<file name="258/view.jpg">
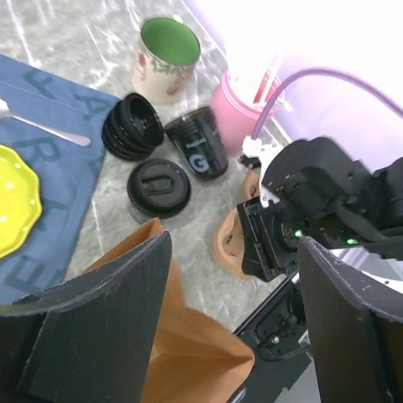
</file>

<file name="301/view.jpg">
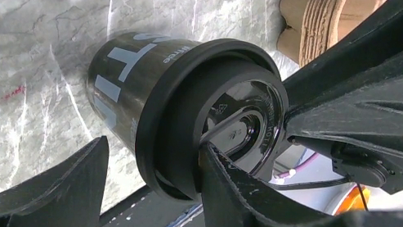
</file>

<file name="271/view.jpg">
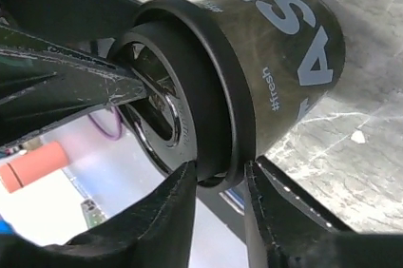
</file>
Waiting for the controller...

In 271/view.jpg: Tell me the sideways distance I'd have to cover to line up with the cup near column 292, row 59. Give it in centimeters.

right: 3.1 cm

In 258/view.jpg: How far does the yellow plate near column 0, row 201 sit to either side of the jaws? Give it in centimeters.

left: 32.9 cm

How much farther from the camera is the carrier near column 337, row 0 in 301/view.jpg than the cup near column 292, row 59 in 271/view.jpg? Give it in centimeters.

9.5 cm

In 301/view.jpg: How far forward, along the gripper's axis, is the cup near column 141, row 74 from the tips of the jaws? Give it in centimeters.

3.1 cm

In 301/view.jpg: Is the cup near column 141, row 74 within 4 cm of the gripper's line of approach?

yes

